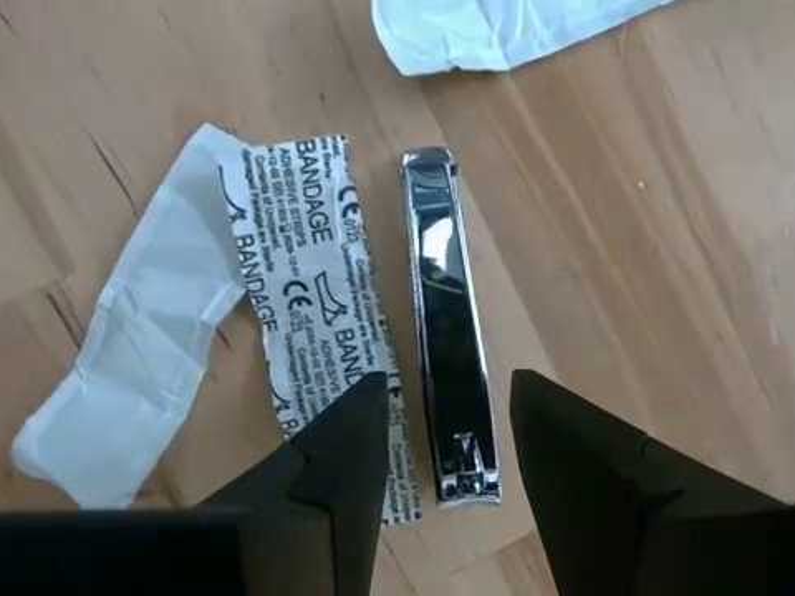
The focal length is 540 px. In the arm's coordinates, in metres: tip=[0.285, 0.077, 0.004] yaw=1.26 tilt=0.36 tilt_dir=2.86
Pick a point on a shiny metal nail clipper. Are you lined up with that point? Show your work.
Shiny metal nail clipper: at (441, 280)
Spot straight below the gripper: (455, 382)
Offset right in the picture ≈ -0.003 m
Offset up in the picture ≈ 0.022 m
Picture right, in the arm's axes = (cos(yaw), sin(yaw)) = (cos(1.26), sin(1.26)) = (0.306, 0.952)
Picture up, in the arm's axes = (-sin(yaw), cos(yaw)) = (-0.952, 0.306)
Move = offset right × picture right + offset up × picture up = -0.003 × (0.306, 0.952) + 0.022 × (-0.952, 0.306) = (-0.022, 0.004) m
New position = tip + move = (0.285, 0.077) + (-0.022, 0.004) = (0.263, 0.081) m
Length of the move = √((-0.022)² + 0.004²) = 0.022 m
Lined up (within 0.02 m)? 0.022 ≥ 0.02, so no
